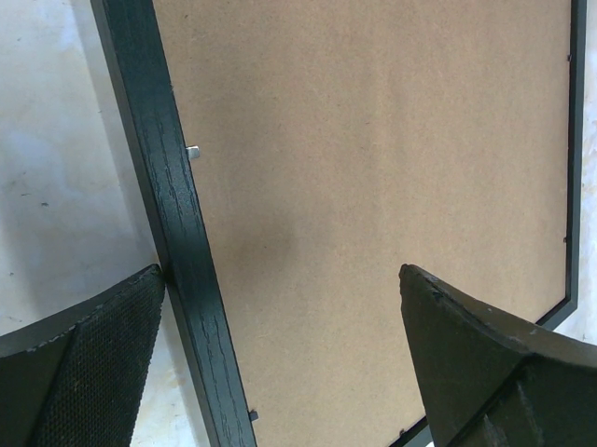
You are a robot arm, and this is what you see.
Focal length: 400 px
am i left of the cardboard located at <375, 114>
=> yes
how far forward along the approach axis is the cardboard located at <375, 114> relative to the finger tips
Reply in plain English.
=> Around 88 millimetres to go.
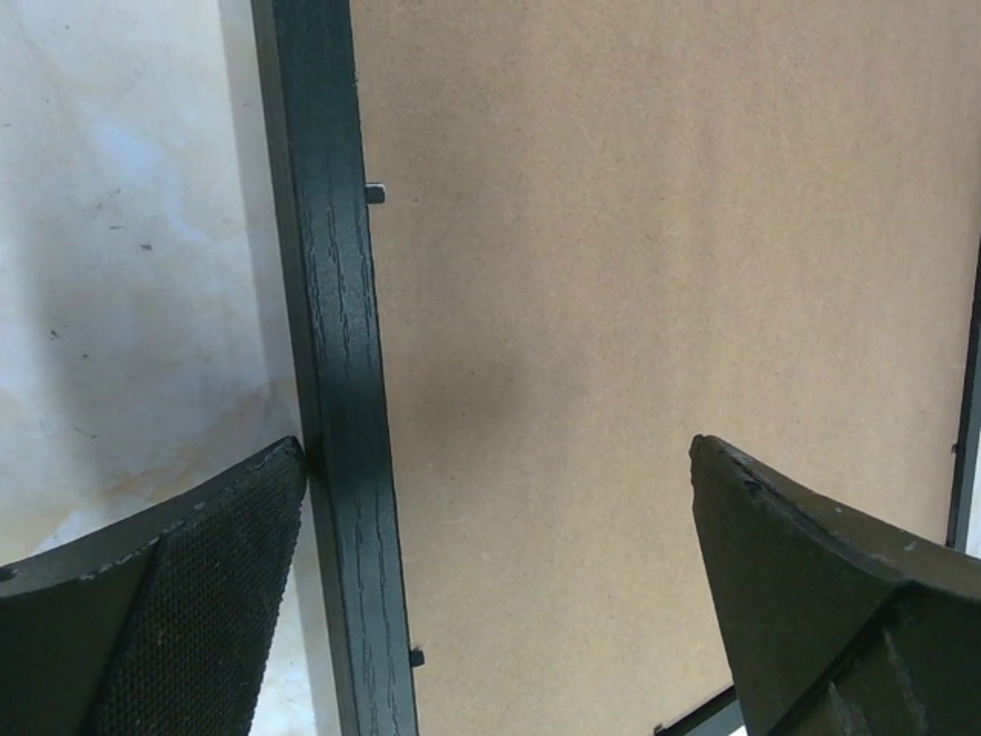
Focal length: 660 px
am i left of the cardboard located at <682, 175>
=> yes
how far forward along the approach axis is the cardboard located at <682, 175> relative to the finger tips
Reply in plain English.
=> Around 94 millimetres to go.
